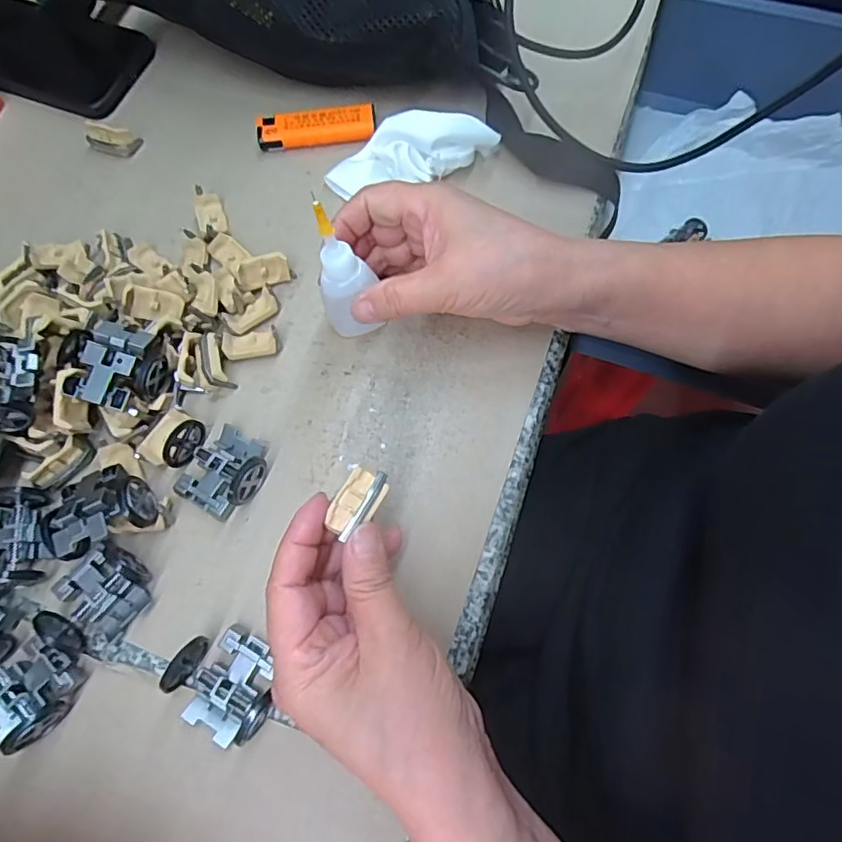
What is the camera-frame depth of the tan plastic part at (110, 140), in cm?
39.2
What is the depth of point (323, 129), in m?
0.38
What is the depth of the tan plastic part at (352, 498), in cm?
23.9
